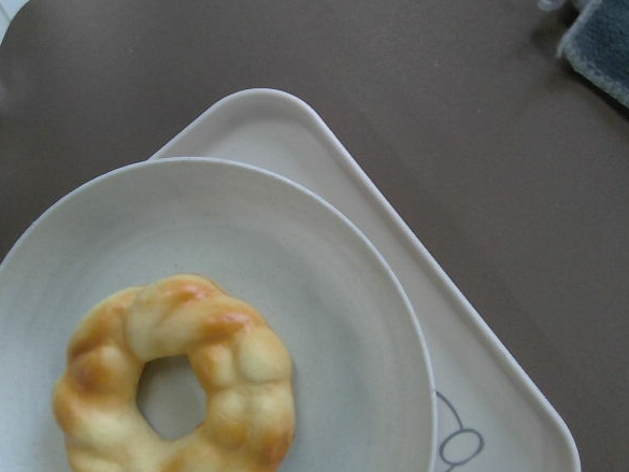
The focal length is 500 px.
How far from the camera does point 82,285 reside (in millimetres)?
232

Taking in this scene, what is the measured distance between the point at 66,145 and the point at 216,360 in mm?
141

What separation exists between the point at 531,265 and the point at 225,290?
0.13 meters

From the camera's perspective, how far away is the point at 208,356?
19.5 cm

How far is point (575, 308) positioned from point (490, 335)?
37 millimetres

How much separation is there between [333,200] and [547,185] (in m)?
0.09

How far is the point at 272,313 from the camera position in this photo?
8.80 inches

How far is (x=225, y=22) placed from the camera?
0.788ft

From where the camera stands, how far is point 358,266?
0.715 ft

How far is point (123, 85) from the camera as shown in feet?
0.81

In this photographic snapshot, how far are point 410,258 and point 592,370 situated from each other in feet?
0.28

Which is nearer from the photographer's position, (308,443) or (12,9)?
(308,443)

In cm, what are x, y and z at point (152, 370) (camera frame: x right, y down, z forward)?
(-7.4, 6.1, 22.6)

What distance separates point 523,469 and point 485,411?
0.086ft

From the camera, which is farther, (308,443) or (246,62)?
(246,62)

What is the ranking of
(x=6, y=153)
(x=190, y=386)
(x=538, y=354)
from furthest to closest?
1. (x=6, y=153)
2. (x=190, y=386)
3. (x=538, y=354)

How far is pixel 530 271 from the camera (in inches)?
8.10

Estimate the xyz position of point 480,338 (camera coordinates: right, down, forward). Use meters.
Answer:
(0.068, 0.042, 0.203)

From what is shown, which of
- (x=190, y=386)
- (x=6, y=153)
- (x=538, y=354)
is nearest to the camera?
(x=538, y=354)

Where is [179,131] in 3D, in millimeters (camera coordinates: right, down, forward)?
(-65, -50, 240)

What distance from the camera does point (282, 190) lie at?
0.23m

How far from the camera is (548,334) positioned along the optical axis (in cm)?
20.2
